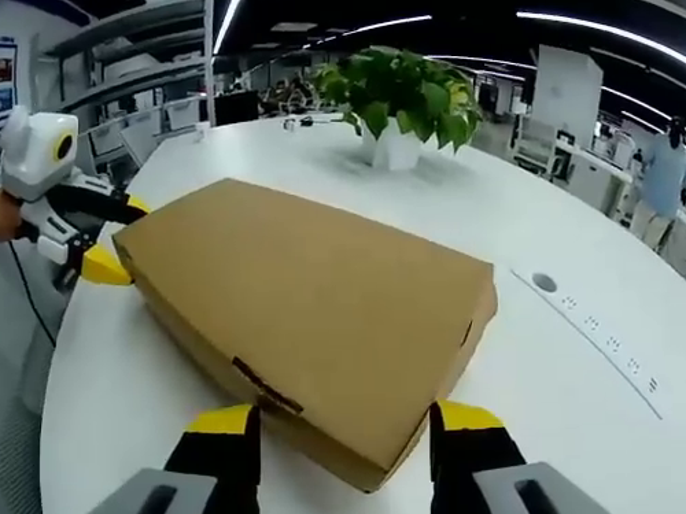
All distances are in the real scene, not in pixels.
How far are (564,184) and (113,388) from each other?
373.5 centimetres

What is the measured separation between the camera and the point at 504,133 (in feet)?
14.44

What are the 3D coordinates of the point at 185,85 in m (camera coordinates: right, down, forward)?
(-2.554, -2.886, 3.638)

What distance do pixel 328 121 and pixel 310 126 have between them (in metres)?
0.19

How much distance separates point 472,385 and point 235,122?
9.096 feet

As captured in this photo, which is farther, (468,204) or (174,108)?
(174,108)

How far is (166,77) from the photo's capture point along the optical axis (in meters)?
1.83

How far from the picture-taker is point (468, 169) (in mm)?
720

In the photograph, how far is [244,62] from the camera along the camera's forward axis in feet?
16.87

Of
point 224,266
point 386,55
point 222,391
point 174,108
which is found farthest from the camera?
point 174,108

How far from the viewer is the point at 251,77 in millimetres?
5338

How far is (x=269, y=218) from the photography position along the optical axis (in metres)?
0.22

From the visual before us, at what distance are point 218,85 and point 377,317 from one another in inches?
264.93

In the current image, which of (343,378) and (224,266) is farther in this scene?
(224,266)

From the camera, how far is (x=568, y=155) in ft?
7.76

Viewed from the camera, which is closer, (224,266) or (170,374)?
(224,266)

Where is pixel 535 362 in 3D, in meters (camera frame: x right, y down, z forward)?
(0.182, 0.095, 0.215)

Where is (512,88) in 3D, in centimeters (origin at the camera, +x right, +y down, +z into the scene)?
(338.6, -350.1, 438.5)

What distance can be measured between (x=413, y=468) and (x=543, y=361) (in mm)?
166

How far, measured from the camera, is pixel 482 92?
16.170 feet

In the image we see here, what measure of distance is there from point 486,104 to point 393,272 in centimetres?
649.3

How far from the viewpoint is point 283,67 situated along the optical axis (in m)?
5.44

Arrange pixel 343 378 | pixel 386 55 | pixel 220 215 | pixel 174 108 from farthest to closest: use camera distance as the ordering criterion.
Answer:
pixel 174 108 > pixel 386 55 > pixel 220 215 > pixel 343 378
